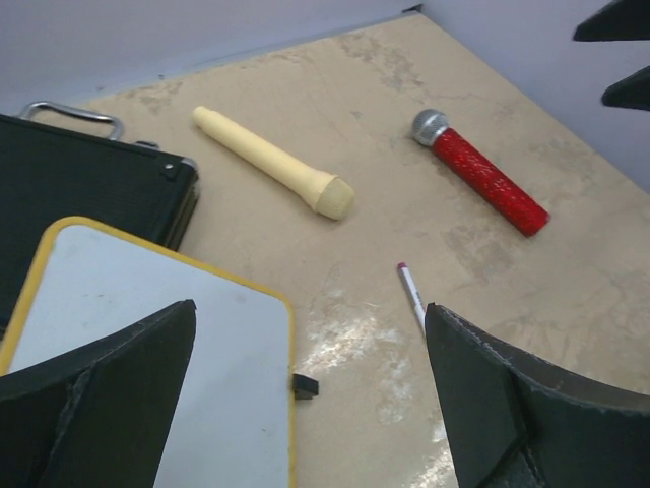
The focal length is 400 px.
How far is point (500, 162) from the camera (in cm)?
60.6
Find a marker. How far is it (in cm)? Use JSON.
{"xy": [416, 300], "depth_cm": 43.7}
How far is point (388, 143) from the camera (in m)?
0.57
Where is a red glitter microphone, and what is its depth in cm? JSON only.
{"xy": [432, 131], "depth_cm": 55.1}
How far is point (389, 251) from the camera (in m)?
0.47
